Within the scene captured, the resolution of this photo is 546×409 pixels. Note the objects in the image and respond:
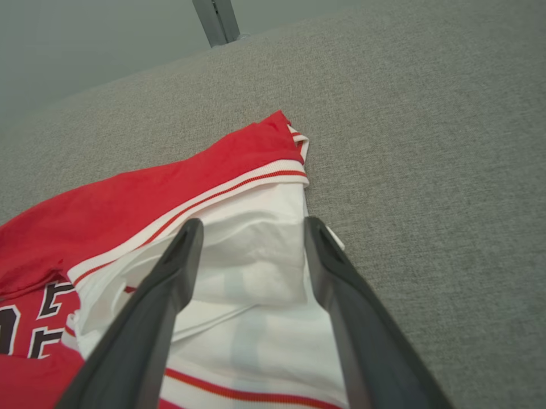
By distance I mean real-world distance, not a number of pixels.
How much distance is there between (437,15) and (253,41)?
0.176m

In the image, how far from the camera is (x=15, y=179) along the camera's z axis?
256mm

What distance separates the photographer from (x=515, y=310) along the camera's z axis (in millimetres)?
130

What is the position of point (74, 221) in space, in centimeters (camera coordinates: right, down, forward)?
(-14.0, 1.2, 18.3)

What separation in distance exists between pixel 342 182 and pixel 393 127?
5.4 centimetres

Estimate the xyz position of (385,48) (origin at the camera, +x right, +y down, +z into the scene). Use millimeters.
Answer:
(94, -131, 242)

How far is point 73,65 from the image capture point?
555 millimetres

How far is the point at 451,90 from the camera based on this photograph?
0.200 meters

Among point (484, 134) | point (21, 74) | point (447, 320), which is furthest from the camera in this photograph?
point (21, 74)

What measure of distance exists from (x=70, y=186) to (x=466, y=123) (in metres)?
0.299

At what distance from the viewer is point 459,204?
0.156 metres

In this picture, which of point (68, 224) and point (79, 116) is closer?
point (68, 224)

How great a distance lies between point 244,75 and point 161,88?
0.307 feet

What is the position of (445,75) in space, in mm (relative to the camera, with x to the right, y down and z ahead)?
(122, -92, 209)

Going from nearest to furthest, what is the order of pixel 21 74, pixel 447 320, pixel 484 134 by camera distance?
pixel 447 320 → pixel 484 134 → pixel 21 74

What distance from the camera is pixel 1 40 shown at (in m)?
0.487

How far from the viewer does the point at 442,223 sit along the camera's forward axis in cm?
15.3

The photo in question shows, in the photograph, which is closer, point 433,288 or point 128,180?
point 433,288

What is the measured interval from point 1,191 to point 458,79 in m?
0.413

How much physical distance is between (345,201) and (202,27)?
1.824 ft

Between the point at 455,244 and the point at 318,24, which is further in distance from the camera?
the point at 318,24

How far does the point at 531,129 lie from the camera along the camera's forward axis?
173mm

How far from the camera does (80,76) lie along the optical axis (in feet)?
1.891
